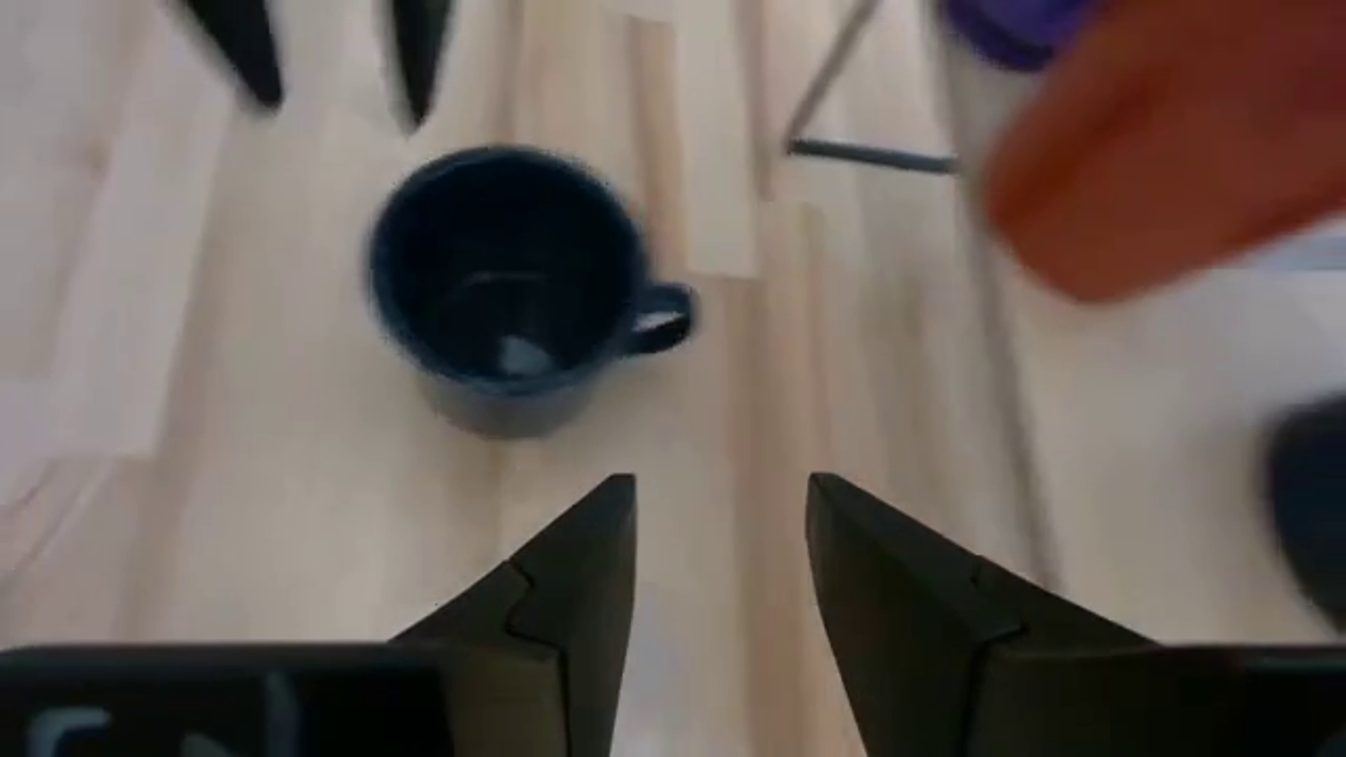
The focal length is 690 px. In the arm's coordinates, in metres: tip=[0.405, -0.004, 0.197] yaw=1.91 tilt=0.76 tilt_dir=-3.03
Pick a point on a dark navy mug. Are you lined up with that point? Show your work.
Dark navy mug: at (520, 301)
Where the gripper would land if it went straight down: (597, 594)
Gap right in the image ≈ -0.045 m
Gap up in the image ≈ 0.138 m
Image right, in the arm's axes = (cos(yaw), sin(yaw)) = (cos(1.91), sin(1.91)) = (-0.333, 0.943)
Image up, in the arm's axes = (-sin(yaw), cos(yaw)) = (-0.943, -0.333)
Move = gap right × image right + gap up × image up = -0.045 × (-0.333, 0.943) + 0.138 × (-0.943, -0.333) = (-0.115, -0.088) m
Target = tip + move = (0.405, -0.004) + (-0.115, -0.088) = (0.290, -0.092) m
Length of the move = √((-0.115)² + (-0.088)²) = 0.145 m
Lined up (within 0.02 m)? 0.145 ≥ 0.02, so no
